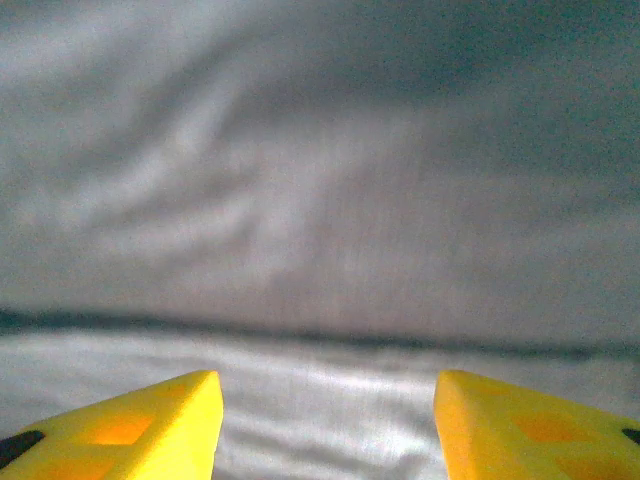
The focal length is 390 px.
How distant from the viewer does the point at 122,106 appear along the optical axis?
149 millimetres

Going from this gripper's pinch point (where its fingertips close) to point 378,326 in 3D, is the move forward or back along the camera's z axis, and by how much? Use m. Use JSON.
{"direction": "forward", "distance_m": 0.074}

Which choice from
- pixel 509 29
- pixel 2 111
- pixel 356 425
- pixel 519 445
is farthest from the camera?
pixel 356 425

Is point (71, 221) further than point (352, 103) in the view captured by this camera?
Yes

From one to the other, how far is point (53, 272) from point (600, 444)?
0.222 meters

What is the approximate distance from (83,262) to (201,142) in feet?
0.302

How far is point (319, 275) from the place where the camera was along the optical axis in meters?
0.163

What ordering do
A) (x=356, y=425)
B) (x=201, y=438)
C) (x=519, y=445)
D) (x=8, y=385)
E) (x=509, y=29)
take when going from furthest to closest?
(x=8, y=385)
(x=356, y=425)
(x=509, y=29)
(x=201, y=438)
(x=519, y=445)

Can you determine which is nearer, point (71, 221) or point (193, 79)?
point (193, 79)

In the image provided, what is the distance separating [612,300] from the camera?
0.141 metres

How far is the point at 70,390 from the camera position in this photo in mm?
232

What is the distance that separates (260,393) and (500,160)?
6.08 inches

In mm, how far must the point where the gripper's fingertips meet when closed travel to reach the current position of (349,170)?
79

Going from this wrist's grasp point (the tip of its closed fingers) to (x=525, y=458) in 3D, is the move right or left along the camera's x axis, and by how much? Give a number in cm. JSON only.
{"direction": "right", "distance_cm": 2.8}

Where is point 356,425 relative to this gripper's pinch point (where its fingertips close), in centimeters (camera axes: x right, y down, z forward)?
(1.6, 5.6, 10.1)

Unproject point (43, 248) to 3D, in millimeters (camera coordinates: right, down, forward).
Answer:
(-135, 2, 188)

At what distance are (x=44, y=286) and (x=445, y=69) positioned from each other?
212 millimetres

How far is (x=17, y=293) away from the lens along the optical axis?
0.675 feet

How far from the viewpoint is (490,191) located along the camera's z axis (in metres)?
0.134

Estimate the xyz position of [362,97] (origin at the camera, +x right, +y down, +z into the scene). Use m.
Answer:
(0.014, -0.049, 0.130)

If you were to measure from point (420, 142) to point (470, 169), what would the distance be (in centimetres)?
1.9

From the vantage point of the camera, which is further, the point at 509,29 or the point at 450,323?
the point at 450,323

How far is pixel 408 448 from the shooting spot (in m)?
0.194

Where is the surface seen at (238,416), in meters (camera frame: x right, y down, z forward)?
(-0.045, 0.093, 0.210)

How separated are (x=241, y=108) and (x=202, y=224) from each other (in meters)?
0.051

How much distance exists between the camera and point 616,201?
12.7cm

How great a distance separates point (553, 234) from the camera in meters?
0.136
